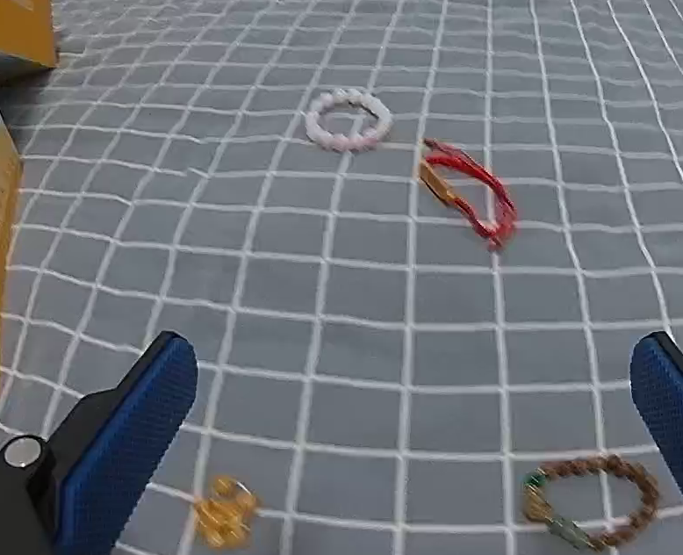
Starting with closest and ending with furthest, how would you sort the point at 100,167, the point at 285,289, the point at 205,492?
1. the point at 205,492
2. the point at 285,289
3. the point at 100,167

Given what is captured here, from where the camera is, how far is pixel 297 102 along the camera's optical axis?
1.389ft

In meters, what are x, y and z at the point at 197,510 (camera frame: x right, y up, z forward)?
(-0.072, -0.115, 0.241)

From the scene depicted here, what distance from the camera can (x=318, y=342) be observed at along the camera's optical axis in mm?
291

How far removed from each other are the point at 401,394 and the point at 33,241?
281mm

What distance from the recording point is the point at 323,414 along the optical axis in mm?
268

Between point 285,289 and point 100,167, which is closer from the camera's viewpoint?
point 285,289

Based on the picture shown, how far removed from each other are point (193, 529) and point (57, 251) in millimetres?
213

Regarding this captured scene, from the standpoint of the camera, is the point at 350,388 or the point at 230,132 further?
the point at 230,132

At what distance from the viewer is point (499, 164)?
0.35 m

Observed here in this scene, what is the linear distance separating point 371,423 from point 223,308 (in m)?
0.11

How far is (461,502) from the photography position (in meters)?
0.23

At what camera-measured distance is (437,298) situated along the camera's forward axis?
0.30 meters

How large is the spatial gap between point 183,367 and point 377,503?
6.16 inches

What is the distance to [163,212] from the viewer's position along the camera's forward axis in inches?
14.05

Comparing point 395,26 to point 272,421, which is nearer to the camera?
point 272,421

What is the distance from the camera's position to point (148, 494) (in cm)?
24.7

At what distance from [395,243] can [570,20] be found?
36.4 centimetres

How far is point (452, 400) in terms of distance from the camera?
264 mm

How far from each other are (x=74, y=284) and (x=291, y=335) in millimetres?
153

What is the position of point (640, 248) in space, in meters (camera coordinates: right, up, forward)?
(0.185, 0.014, 0.301)

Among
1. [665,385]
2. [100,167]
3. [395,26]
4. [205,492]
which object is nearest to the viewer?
[665,385]

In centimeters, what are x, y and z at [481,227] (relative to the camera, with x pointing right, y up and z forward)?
(8.4, 2.9, 31.9)
